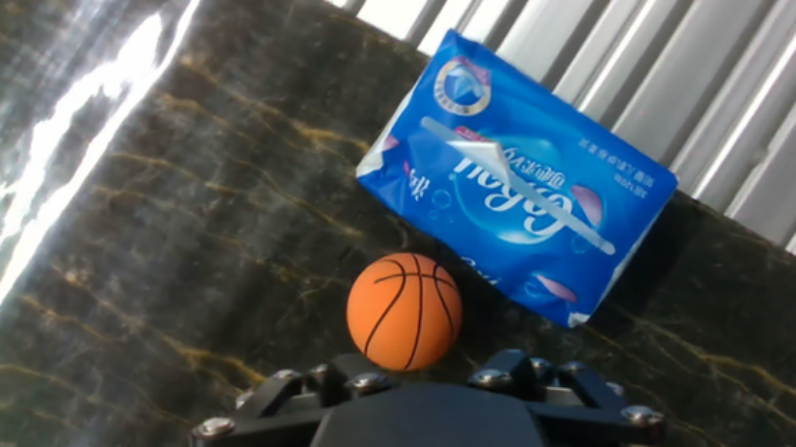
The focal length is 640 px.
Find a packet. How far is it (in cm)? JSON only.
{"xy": [519, 197], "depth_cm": 31.0}
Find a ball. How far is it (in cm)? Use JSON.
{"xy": [405, 311], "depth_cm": 31.2}
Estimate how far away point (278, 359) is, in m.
0.37
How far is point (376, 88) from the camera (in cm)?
37.0
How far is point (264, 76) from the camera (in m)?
0.37
